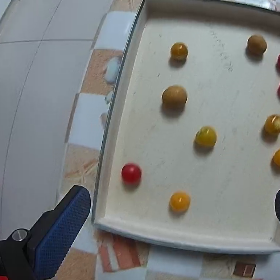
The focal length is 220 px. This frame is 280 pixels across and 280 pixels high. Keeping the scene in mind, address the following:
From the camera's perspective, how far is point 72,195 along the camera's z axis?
103 millimetres

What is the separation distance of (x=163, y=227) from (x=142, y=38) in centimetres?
23.8

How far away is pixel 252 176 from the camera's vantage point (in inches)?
8.80

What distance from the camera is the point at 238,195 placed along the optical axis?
8.85 inches

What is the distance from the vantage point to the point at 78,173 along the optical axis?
0.884ft

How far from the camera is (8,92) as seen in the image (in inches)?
41.42

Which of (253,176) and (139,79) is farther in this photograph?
(139,79)

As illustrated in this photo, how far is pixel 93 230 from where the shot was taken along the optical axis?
258 mm

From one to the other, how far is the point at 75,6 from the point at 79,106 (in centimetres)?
105.9

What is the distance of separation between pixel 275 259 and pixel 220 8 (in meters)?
0.326

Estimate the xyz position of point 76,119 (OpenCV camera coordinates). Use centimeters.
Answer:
(-8.2, -2.5, 28.1)

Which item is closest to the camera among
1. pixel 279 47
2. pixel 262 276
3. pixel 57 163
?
pixel 262 276

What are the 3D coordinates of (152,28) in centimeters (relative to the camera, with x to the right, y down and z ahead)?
(1.2, -14.9, 27.6)

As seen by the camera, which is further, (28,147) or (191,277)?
(28,147)

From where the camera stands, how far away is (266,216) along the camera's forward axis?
215 millimetres

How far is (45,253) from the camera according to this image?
0.242 ft

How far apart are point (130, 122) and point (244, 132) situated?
13.2cm
